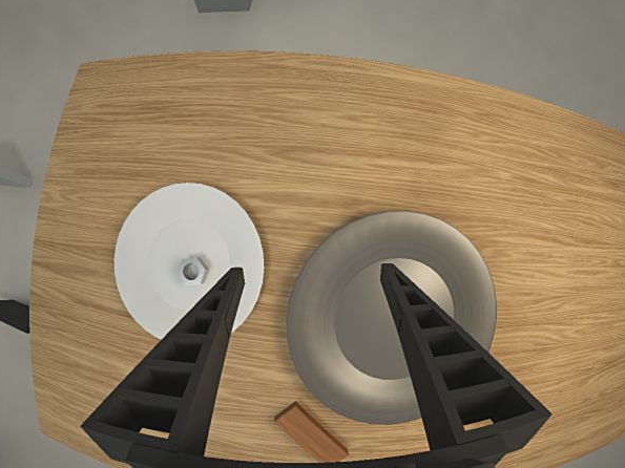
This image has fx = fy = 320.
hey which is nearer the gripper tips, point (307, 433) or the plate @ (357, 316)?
the plate @ (357, 316)

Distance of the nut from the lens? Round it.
36 cm

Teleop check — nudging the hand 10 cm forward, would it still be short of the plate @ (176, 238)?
yes

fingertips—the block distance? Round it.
31 cm

